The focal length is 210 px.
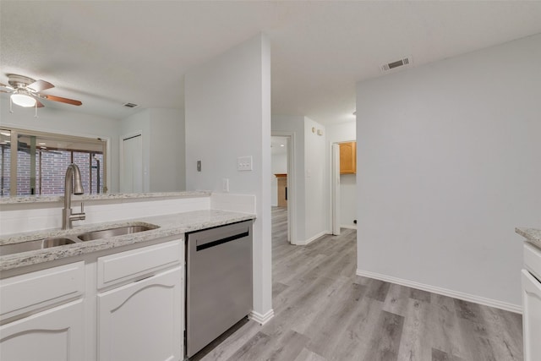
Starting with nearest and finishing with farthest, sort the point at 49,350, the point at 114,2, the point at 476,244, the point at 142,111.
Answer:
the point at 49,350 → the point at 114,2 → the point at 476,244 → the point at 142,111

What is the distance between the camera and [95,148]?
428cm

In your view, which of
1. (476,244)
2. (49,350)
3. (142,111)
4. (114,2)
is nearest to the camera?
(49,350)

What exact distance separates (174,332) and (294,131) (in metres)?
3.40

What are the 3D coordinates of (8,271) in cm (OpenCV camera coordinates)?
(-95, 33, 77)

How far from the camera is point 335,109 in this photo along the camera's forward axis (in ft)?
12.1

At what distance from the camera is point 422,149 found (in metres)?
2.27

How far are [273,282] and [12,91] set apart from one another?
3.84 m

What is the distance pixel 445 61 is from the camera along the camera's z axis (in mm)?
2145

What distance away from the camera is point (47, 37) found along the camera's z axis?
1.85m

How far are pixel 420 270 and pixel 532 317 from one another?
1.53 m

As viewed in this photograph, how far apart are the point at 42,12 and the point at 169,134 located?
234 centimetres

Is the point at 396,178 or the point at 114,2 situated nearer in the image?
the point at 114,2

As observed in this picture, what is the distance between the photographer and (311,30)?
1744 mm

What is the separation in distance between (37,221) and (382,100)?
10.4 feet

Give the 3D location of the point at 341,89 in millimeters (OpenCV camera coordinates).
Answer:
(948, -1227, 2861)

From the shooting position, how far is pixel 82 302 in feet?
3.09

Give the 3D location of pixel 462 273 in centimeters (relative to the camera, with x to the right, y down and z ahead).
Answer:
(186, 90, 206)

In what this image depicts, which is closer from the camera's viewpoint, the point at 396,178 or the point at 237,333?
the point at 237,333

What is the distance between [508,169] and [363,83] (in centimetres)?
163

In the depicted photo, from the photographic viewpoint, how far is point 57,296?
0.87m

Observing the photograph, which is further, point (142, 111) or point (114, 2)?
point (142, 111)

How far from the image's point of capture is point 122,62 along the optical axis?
2.27m
